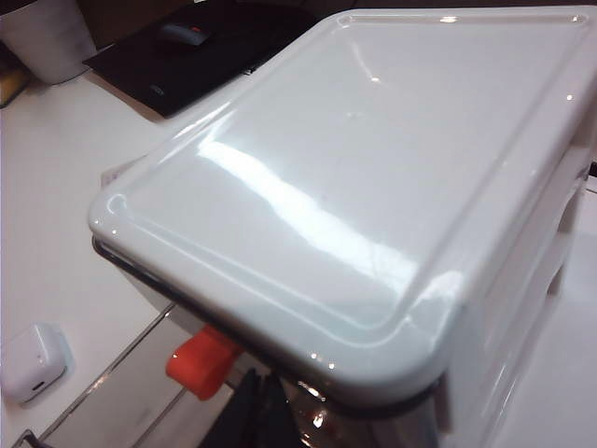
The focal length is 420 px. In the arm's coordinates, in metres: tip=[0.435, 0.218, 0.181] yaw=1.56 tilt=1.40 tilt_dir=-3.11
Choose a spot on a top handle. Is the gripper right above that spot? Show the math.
Top handle: at (201, 358)
Going straight down, the gripper lands at: (264, 387)
Offset right in the image ≈ -0.024 m
Offset up in the image ≈ 0.017 m
Image right, in the arm's axes = (cos(yaw), sin(yaw)) = (cos(1.56), sin(1.56)) = (0.011, 1.000)
Image up, in the arm's axes = (-sin(yaw), cos(yaw)) = (-1.000, 0.011)
Move = offset right × image right + offset up × image up = -0.024 × (0.011, 1.000) + 0.017 × (-1.000, 0.011) = (-0.017, -0.024) m
Goal = tip + move = (0.435, 0.218) + (-0.017, -0.024) = (0.418, 0.194) m
Length of the move = √((-0.017)² + (-0.024)²) = 0.029 m
Lined up (within 0.02 m)? 0.029 ≥ 0.02, so no
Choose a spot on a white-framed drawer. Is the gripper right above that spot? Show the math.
White-framed drawer: at (373, 187)
Going straight down, the gripper lands at: (264, 387)
Offset right in the image ≈ 0.030 m
Offset up in the image ≈ 0.049 m
Image right, in the arm's axes = (cos(yaw), sin(yaw)) = (cos(1.56), sin(1.56)) = (0.011, 1.000)
Image up, in the arm's axes = (-sin(yaw), cos(yaw)) = (-1.000, 0.011)
Move = offset right × image right + offset up × image up = 0.030 × (0.011, 1.000) + 0.049 × (-1.000, 0.011) = (-0.049, 0.031) m
Goal = tip + move = (0.435, 0.218) + (-0.049, 0.031) = (0.386, 0.249) m
Length of the move = √((-0.049)² + 0.031²) = 0.058 m
Lined up (within 0.02 m)? 0.058 ≥ 0.02, so no
